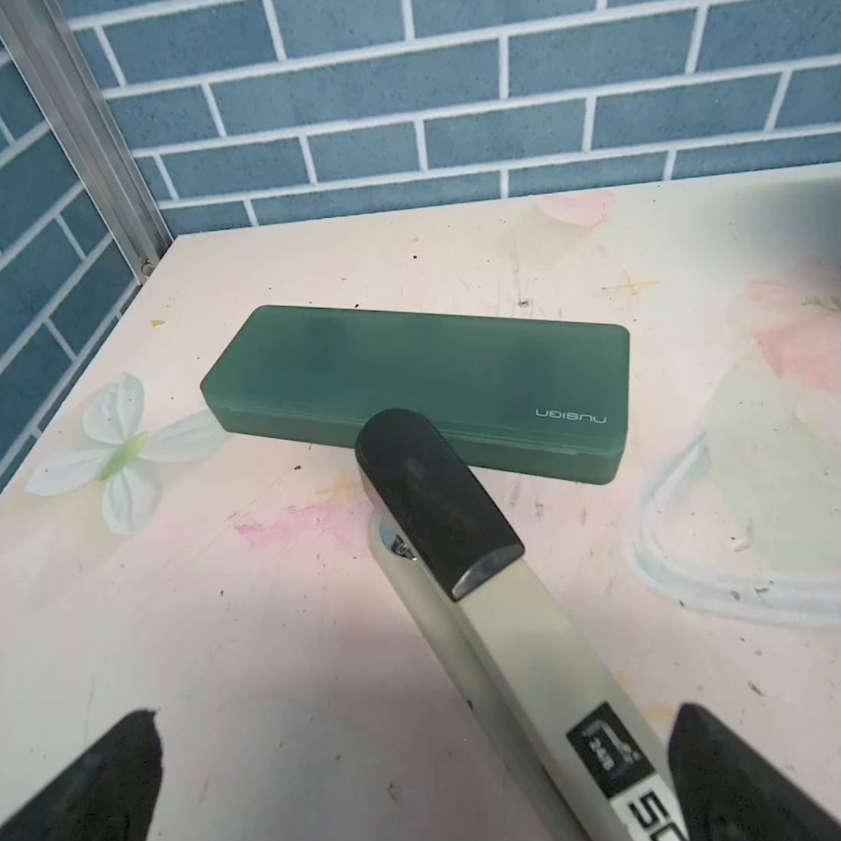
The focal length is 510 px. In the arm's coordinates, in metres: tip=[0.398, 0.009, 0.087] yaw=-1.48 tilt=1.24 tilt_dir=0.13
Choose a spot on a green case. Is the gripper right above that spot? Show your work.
Green case: pixel (518, 389)
Where the gripper would land: (442, 811)
Offset right in the image ~ 0.042 m
Offset up in the image ~ 0.136 m
Image right, in the arm's axes = (cos(yaw), sin(yaw)) = (cos(-1.48), sin(-1.48)) = (0.091, -0.996)
Image up, in the arm's axes = (-sin(yaw), cos(yaw)) = (0.996, 0.091)
Move = offset right * image right + offset up * image up = 0.042 * (0.091, -0.996) + 0.136 * (0.996, 0.091) = (0.139, -0.029) m
Goal = tip + move = (0.398, 0.009) + (0.139, -0.029) = (0.537, -0.020) m
Length of the move = sqrt(0.139**2 + (-0.029)**2) = 0.142 m
Lined up (within 0.02 m)? 0.142 >= 0.02, so no
